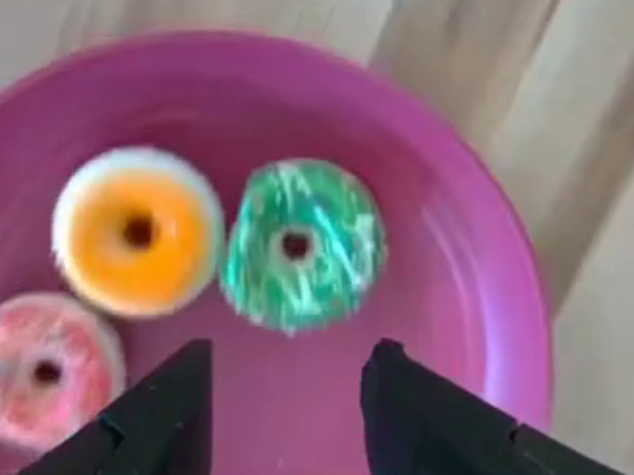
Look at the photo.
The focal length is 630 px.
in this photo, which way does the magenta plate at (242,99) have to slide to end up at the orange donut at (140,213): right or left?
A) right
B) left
B)
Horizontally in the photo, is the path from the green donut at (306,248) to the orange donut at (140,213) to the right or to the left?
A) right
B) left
B)
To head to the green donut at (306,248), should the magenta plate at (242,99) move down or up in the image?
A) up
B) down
B)
